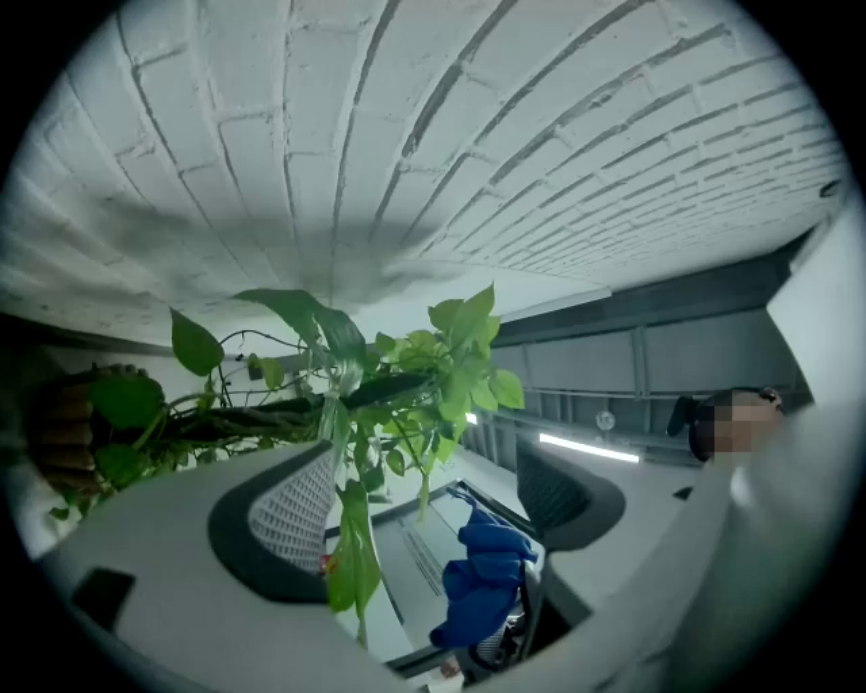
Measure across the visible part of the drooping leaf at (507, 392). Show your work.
Physical size ≈ 13.1 cm
Edges: (507, 370), (507, 405)
Apparent size = 405 − 370 = 35 px
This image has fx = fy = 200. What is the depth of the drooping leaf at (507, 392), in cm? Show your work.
Depth = focal length × physical size ÷ apparent size = 200 × 13.1 ÷ 35 = 74.9 cm
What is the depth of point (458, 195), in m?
0.277
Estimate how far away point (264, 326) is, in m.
0.807
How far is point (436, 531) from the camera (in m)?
2.195
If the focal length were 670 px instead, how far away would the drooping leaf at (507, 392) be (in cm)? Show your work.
Depth = focal length × physical size ÷ apparent size = 670 × 13.1 ÷ 35 = 250.8 cm
